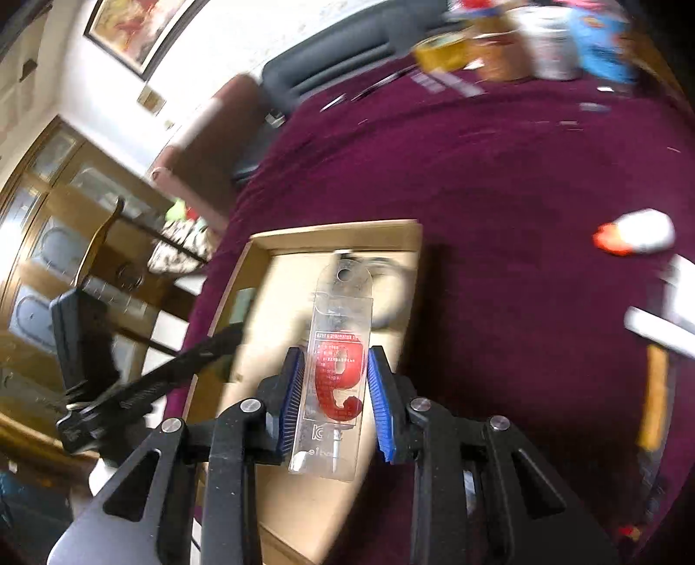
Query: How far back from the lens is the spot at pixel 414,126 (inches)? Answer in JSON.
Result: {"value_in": 11.6}
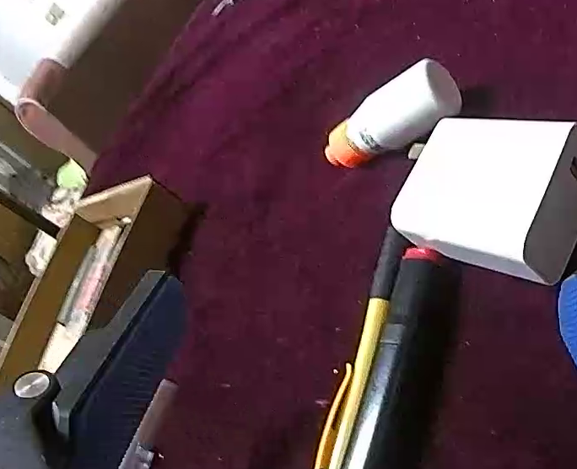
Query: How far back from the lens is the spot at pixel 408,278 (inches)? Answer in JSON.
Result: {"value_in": 6.6}
